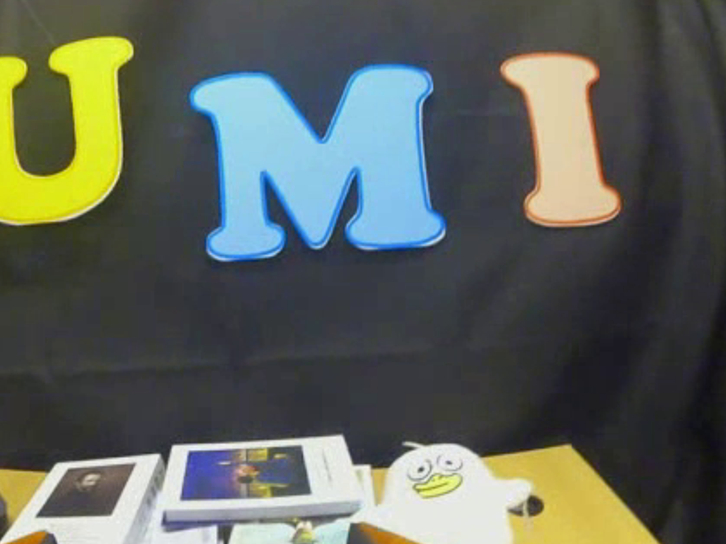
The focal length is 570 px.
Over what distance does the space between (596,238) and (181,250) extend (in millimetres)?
686

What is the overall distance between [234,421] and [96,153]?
0.55m

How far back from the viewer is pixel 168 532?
0.57 meters

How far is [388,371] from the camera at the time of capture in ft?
3.00

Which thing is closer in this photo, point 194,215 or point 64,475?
point 64,475

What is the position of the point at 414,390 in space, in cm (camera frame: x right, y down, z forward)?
(9.2, 22.1, 92.6)

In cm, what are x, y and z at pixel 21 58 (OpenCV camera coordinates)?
(-52.4, -42.4, 75.0)

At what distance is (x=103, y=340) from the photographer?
84.4cm

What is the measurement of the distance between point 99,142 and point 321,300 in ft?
1.48

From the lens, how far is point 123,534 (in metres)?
0.52

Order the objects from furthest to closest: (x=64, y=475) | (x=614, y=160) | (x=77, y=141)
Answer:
1. (x=614, y=160)
2. (x=77, y=141)
3. (x=64, y=475)

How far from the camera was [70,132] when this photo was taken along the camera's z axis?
0.79m

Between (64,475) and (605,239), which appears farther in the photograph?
(605,239)

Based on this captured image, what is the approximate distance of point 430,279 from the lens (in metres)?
0.90

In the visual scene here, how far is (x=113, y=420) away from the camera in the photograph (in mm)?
866

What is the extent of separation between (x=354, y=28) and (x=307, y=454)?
72.2 centimetres

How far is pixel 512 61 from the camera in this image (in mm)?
855

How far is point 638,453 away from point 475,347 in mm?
429

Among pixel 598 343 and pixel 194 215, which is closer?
pixel 194 215

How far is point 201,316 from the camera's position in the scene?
866 millimetres

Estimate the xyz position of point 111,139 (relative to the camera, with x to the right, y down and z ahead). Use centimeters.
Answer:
(-37.5, -24.5, 79.8)

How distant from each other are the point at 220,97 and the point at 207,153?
10.2 centimetres

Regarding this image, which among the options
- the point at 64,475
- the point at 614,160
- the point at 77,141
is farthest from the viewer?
the point at 614,160
